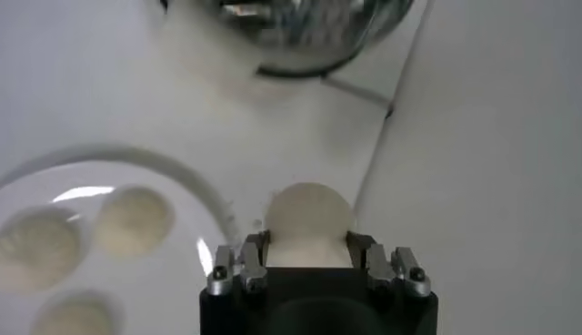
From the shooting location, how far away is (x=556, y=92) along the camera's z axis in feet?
1.362

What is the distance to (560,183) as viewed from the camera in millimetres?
423

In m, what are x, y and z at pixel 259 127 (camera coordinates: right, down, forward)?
(-0.059, -0.070, 0.508)

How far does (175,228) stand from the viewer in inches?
17.26

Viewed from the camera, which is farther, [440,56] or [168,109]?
[440,56]

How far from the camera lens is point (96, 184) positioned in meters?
0.401

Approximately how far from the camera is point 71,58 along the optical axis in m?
0.399

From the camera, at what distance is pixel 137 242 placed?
41.1 centimetres

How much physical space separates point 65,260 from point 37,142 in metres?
0.156

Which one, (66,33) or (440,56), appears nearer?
(66,33)

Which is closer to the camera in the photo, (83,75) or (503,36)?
(83,75)

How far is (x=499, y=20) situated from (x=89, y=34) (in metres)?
0.640

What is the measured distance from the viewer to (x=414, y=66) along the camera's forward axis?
1.995 feet

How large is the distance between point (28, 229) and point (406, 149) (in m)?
0.558

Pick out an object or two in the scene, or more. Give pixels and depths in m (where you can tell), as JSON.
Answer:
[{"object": "plate", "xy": [135, 177], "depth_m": 0.423}, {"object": "bun", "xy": [308, 223]}]

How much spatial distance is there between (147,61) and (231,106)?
0.137 m

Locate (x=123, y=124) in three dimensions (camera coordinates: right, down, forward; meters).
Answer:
(-0.243, -0.063, 0.421)

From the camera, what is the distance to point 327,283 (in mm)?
150
